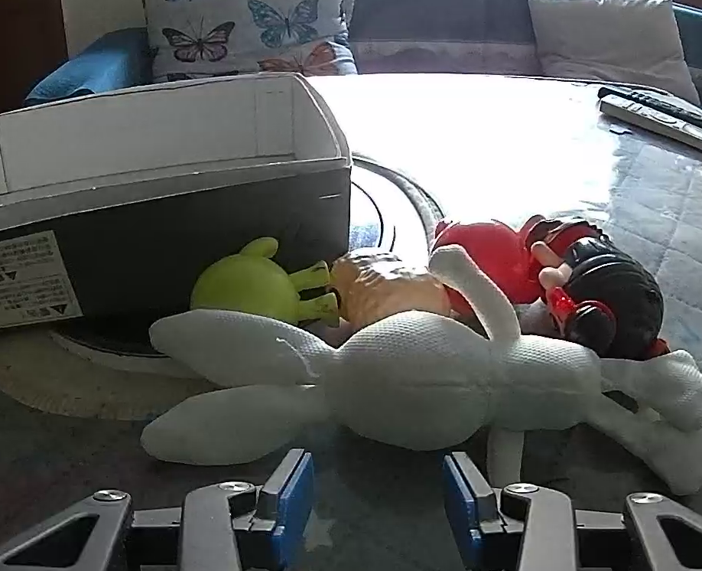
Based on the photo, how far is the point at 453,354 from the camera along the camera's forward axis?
7.56 inches

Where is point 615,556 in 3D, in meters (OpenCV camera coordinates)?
(0.046, 0.047, 0.084)

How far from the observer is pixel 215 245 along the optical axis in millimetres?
270

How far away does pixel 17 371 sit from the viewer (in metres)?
0.248

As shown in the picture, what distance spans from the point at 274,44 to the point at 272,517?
5.338ft

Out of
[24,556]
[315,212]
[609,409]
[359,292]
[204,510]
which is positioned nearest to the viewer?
[24,556]

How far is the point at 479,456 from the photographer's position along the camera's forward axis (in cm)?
21.0

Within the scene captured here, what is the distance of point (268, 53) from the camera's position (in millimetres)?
1535

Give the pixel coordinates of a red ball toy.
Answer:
(487,256)

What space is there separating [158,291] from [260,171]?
0.262 feet

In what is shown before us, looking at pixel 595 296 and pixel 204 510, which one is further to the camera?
pixel 595 296

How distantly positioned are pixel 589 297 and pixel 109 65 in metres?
1.431

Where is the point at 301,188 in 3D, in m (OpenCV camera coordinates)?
(-0.024, -0.046, 0.268)

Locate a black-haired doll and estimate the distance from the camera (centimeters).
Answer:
(606, 291), 22.2 centimeters

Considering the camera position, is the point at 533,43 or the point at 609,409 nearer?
the point at 609,409

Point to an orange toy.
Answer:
(388, 287)

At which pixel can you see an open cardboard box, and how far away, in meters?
(108, 195), 0.241 meters

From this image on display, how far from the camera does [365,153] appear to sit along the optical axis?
45.0cm

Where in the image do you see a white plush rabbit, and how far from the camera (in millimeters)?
(422, 386), 190 millimeters

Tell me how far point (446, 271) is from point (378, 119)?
1.109 feet

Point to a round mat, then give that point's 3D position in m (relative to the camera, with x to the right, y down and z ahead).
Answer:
(399, 203), at (0.033, -0.057, 0.389)

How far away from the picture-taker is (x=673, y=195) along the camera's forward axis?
41.0 cm

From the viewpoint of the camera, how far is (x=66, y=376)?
247mm
